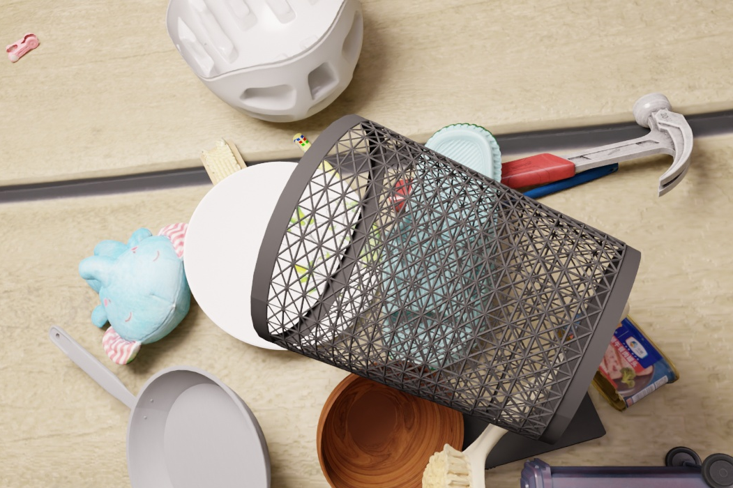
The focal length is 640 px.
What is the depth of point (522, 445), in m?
0.626
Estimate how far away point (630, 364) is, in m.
0.590
